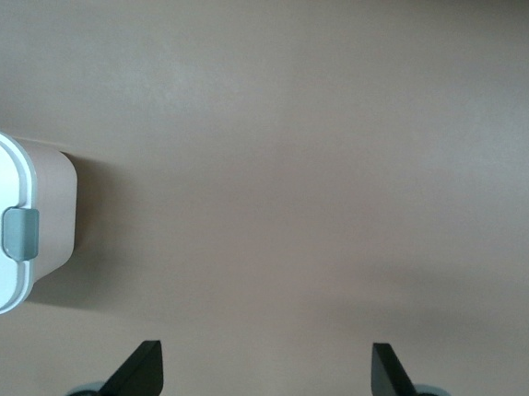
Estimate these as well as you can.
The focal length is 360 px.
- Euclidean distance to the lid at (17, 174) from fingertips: 16.9 in.
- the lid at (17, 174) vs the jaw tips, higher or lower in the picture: Higher.
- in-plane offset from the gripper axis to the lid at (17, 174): 12.6 in left and 3.4 in up.
